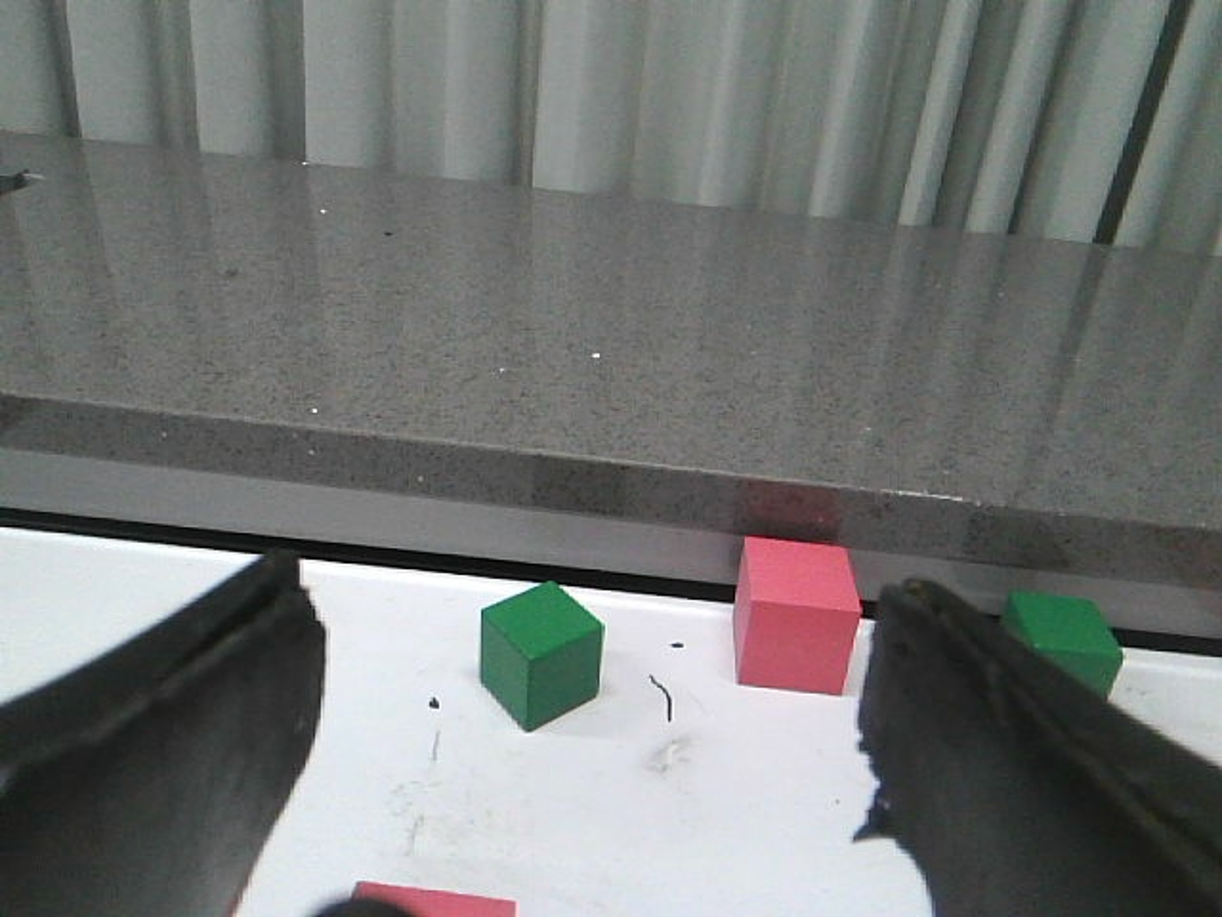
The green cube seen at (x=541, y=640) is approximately 7.2 cm in width.
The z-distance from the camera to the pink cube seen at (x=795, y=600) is 50.7 cm.
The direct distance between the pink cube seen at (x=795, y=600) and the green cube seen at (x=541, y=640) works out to 13.9 cm.
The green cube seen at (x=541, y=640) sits 47.9 cm from the camera.
